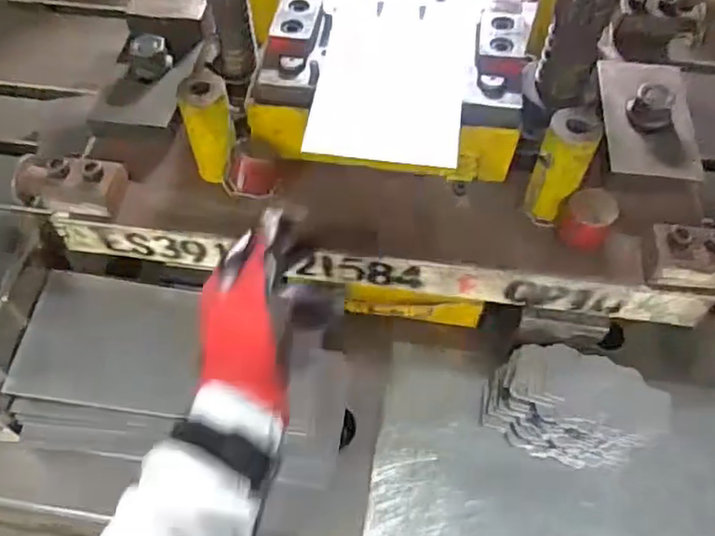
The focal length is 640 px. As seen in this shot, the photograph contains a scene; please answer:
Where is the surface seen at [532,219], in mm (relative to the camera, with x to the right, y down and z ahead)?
(153, -43, 566)

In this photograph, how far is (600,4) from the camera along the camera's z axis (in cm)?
49.2

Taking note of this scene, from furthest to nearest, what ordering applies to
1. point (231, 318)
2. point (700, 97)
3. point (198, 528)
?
1. point (700, 97)
2. point (231, 318)
3. point (198, 528)

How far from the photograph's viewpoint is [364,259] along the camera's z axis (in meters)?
0.560

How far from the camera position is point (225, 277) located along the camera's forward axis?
0.424m

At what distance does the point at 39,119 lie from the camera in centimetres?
79.7

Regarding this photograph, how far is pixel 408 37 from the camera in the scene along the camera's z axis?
57.5cm

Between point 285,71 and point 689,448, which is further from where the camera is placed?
point 689,448

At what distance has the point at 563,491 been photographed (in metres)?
0.570

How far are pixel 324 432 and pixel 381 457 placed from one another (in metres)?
0.056

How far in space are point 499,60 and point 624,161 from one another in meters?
0.146

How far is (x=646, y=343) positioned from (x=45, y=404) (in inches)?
23.08

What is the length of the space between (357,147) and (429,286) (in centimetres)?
14.2

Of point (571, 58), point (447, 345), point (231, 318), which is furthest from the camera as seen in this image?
point (447, 345)

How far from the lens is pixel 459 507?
1.840ft

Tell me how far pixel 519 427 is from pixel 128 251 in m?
0.390

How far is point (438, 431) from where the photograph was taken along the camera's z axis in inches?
23.33

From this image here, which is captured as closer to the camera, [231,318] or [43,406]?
[231,318]

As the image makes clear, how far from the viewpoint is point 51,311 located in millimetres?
583

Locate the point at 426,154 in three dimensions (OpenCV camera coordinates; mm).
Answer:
(54, -90, 504)

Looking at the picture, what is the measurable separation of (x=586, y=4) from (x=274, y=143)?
0.278 metres

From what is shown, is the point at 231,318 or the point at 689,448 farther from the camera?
the point at 689,448

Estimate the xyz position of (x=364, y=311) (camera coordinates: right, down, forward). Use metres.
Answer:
(0.007, 0.043, 0.634)
